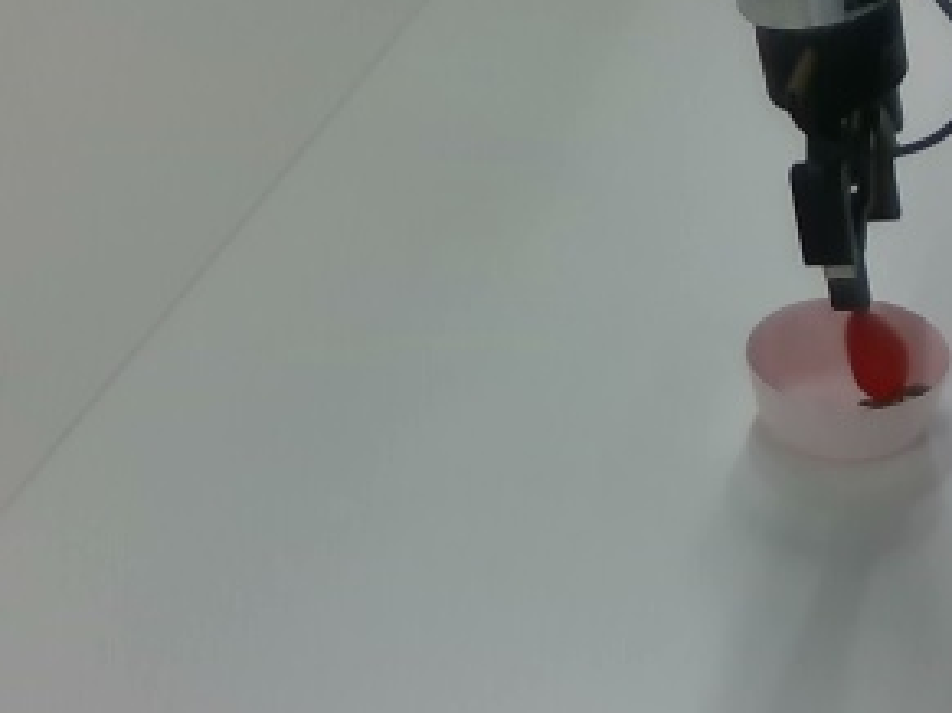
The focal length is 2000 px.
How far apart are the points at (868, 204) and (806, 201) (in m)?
0.044
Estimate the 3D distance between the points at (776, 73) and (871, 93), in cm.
4.9
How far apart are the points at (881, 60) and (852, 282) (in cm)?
12.2
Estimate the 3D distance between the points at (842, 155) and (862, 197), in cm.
3.0
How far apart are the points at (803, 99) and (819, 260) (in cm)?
8.4
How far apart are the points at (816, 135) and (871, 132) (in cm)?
3.4
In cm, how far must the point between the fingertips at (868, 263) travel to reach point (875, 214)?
4.1
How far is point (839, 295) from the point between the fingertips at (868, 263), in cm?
5.6
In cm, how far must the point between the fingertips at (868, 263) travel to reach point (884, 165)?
5.7
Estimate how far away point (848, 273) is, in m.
1.067
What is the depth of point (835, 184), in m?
1.018
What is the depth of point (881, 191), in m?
1.139
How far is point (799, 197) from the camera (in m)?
1.030
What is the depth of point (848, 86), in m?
1.020
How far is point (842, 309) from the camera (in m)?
1.085
